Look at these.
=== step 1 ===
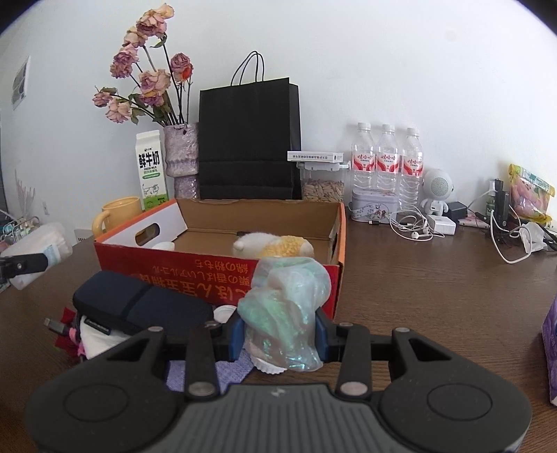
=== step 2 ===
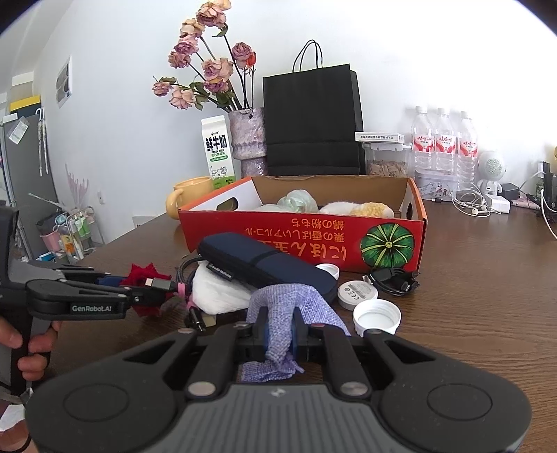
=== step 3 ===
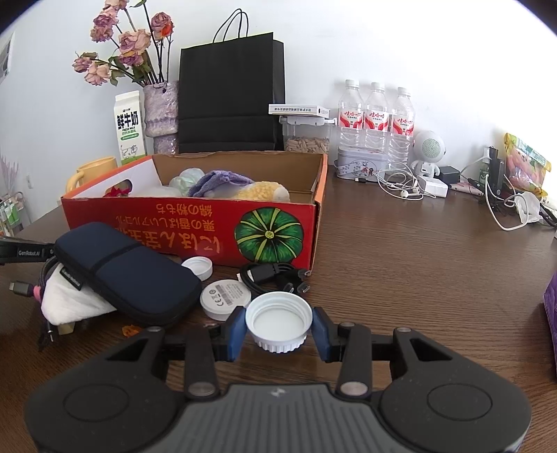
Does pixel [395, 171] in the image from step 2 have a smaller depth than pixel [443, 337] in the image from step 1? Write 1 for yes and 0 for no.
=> 0
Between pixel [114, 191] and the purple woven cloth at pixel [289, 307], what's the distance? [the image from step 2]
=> Around 1575 mm.
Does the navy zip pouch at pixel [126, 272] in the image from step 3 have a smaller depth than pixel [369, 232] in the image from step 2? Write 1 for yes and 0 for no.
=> 1
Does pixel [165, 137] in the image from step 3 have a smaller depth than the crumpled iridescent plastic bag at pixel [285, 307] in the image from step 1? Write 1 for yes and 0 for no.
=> 0
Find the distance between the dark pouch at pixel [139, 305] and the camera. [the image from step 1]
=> Around 200 mm.
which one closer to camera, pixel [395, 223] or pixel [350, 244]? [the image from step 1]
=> Pixel [350, 244].
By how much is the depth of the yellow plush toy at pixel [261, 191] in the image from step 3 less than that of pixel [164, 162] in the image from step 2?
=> 746 mm.
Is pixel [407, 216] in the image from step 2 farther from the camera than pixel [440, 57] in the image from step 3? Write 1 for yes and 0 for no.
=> 0
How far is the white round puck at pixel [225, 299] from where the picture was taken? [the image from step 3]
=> Around 191 mm.
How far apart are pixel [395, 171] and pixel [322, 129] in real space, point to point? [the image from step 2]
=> Around 204 mm.
